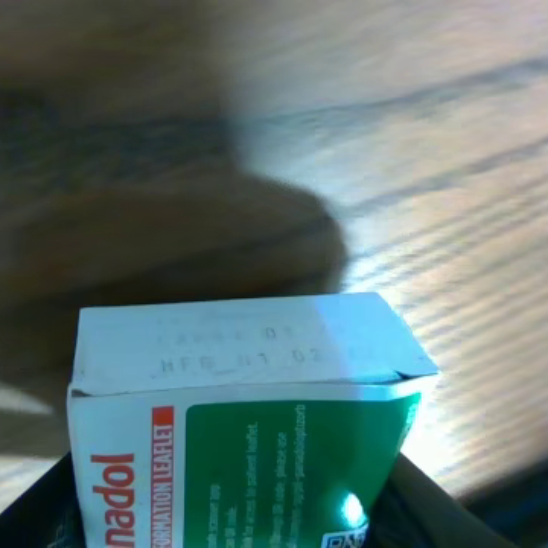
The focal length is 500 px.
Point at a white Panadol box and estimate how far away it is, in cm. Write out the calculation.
Location: (242, 398)
Endpoints: (70, 425), (411, 418)
Apparent span = sqrt((411 - 70)^2 + (425 - 418)^2) = 341 px
Physical span: about 4.4 cm
Distance = focal length * physical span / apparent span = 500 * 4.4 / 341 = 6.5 cm
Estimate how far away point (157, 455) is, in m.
0.062
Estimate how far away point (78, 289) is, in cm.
7.9
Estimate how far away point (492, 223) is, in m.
0.096
